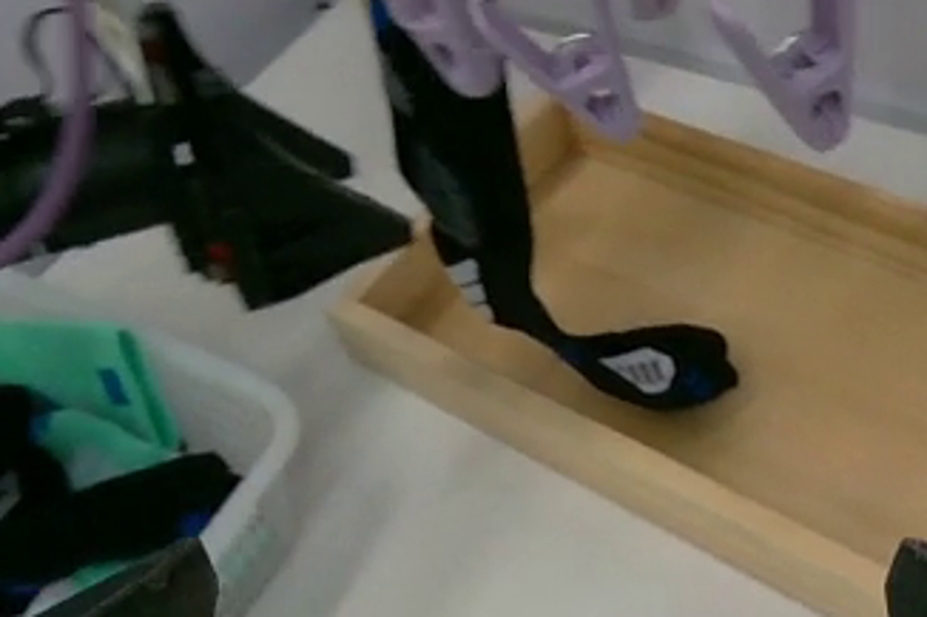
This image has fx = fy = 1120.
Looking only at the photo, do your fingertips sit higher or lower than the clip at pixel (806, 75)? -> lower
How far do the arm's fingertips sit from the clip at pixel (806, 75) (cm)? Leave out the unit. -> 17.4
